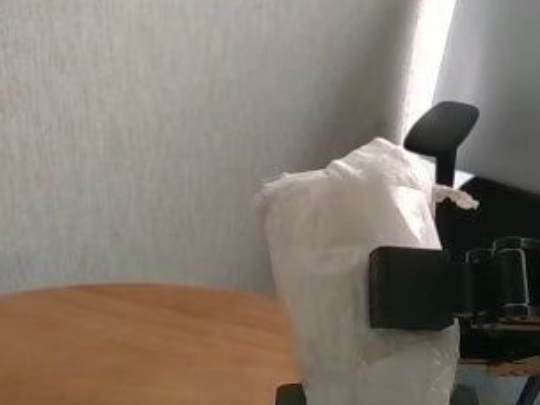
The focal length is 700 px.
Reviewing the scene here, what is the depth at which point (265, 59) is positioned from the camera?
2.879ft

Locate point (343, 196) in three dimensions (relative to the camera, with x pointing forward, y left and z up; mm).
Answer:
(172, -18, 1)

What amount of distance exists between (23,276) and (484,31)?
3.081 feet

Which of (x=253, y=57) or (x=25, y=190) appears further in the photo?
(x=253, y=57)

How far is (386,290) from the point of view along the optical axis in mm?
151

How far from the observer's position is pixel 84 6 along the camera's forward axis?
0.610m

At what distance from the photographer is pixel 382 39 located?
115.9 cm

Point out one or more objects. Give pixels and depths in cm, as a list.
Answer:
- sandbag (357,315): 16.1 cm

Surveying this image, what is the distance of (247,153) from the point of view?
91.0 centimetres

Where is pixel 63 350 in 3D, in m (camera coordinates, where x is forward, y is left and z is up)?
(0.497, 0.143, -0.104)

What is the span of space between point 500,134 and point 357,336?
3.980ft

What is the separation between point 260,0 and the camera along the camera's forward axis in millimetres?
825

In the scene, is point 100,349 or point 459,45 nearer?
point 100,349

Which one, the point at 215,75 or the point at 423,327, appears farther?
the point at 215,75

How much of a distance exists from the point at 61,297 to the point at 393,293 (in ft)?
1.445

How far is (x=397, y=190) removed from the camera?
0.172 meters

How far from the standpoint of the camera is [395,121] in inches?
52.52

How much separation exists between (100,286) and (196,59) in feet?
0.995
